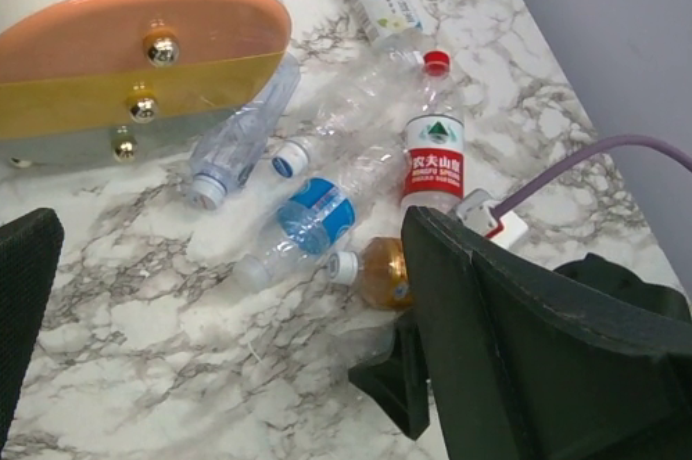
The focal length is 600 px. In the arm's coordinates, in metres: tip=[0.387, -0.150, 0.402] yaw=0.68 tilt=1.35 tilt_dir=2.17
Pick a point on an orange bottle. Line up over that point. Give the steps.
Orange bottle: pixel (369, 272)
Spot straight below the gripper: (79, 372)
Offset right in the picture ≈ 0.246 m
Offset up in the picture ≈ 0.089 m
Picture right, in the arm's axes = (cos(yaw), sin(yaw)) = (cos(0.68), sin(0.68)) = (0.778, 0.629)
Picture up, in the arm's axes = (-sin(yaw), cos(yaw)) = (-0.629, 0.778)
Move = offset right × picture right + offset up × picture up = 0.246 × (0.778, 0.629) + 0.089 × (-0.629, 0.778) = (0.135, 0.224) m
Goal = tip + move = (0.387, -0.150) + (0.135, 0.224) = (0.522, 0.074) m
Distance to move = √(0.135² + 0.224²) = 0.262 m
Already lined up (within 0.02 m)? 0.262 ≥ 0.02, so no
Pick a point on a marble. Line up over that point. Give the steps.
Marble: pixel (186, 376)
Spot straight below the gripper: (79, 372)
Offset right in the picture ≈ 0.087 m
Offset up in the picture ≈ -0.001 m
Picture right, in the arm's axes = (cos(yaw), sin(yaw)) = (cos(0.68), sin(0.68)) = (0.778, 0.629)
Picture up, in the arm's axes = (-sin(yaw), cos(yaw)) = (-0.629, 0.778)
Move = offset right × picture right + offset up × picture up = 0.087 × (0.778, 0.629) + (-0.001) × (-0.629, 0.778) = (0.068, 0.054) m
Goal = tip + move = (0.387, -0.150) + (0.068, 0.054) = (0.455, -0.096) m
Distance to move = √(0.068² + 0.054²) = 0.087 m
Already lined up (within 0.02 m)? 0.087 ≥ 0.02, so no
